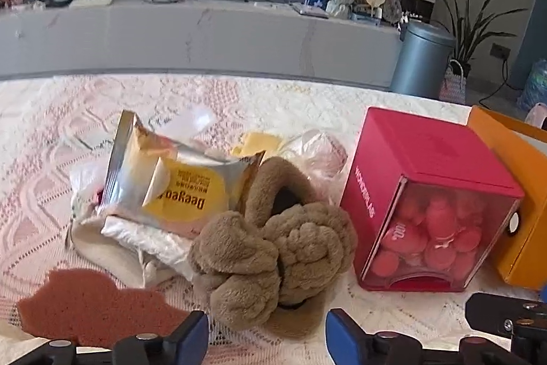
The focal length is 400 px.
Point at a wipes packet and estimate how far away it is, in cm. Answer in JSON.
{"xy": [162, 183], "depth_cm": 27.5}
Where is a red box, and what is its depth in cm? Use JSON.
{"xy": [429, 198], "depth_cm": 27.7}
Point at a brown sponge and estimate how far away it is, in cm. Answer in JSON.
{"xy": [81, 306], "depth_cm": 24.1}
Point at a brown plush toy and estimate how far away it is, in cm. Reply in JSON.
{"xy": [265, 266], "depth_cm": 25.0}
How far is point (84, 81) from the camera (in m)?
0.578
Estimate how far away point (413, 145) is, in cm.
29.6
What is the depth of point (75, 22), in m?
1.445
